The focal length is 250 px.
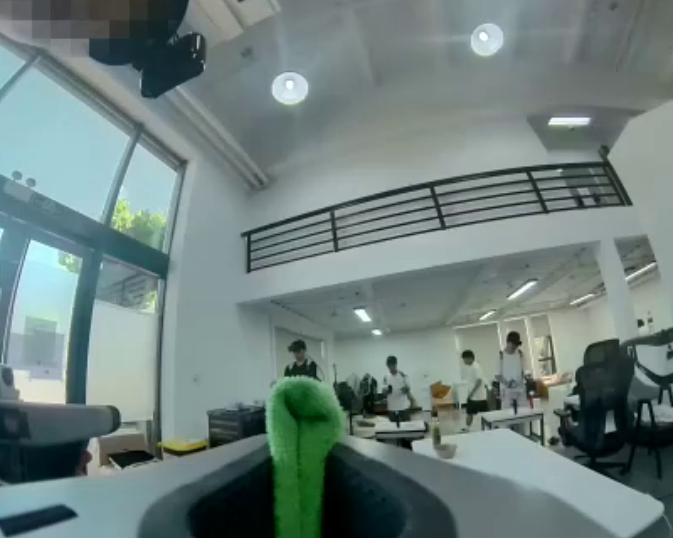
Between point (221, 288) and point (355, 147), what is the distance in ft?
10.393

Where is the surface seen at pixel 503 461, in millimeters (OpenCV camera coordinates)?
(743, 773, 795)

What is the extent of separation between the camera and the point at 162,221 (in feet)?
9.704

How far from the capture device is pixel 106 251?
2.047m

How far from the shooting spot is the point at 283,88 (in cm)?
318.3

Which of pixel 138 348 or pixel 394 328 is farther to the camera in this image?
pixel 394 328

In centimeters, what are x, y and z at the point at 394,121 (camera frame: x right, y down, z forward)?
(99.0, -245.4, 402.3)

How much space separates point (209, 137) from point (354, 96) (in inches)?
101.61

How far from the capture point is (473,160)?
3559 mm

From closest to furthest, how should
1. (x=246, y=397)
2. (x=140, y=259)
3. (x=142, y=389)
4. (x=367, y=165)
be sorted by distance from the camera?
(x=142, y=389) < (x=140, y=259) < (x=246, y=397) < (x=367, y=165)

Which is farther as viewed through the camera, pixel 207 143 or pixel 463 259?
pixel 207 143

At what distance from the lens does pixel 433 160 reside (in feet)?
12.273

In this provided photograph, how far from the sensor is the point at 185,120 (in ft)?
10.425

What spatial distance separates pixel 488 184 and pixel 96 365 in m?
5.157

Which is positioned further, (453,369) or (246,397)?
(453,369)

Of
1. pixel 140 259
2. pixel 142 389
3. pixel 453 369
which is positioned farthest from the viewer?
pixel 453 369

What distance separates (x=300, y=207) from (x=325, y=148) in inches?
44.27

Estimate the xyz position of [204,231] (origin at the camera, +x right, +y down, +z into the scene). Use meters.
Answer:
(-1.826, -0.577, 3.269)

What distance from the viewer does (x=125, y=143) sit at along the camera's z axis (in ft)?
8.091

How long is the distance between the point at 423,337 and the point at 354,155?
4.665 metres

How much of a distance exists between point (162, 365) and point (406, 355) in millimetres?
5663

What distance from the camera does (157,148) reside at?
3.000 meters

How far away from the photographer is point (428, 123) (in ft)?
12.535
